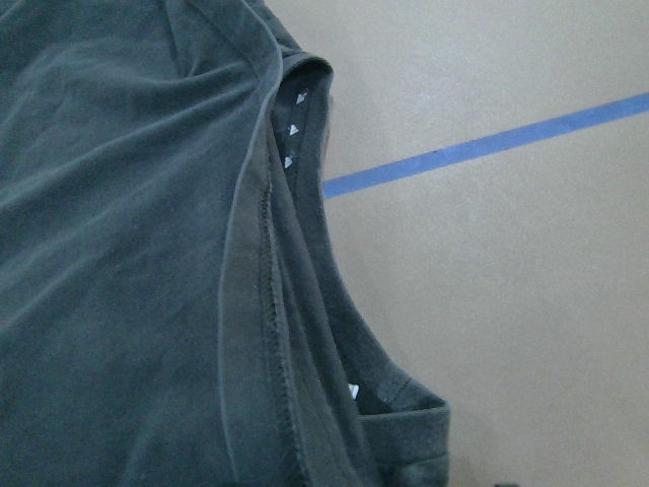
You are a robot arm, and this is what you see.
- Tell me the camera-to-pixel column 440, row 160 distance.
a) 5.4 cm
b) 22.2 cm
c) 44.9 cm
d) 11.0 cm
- b
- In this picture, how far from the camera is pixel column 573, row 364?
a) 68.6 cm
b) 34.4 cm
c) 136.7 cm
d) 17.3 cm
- d
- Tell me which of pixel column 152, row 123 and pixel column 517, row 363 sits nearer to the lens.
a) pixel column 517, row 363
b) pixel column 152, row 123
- a
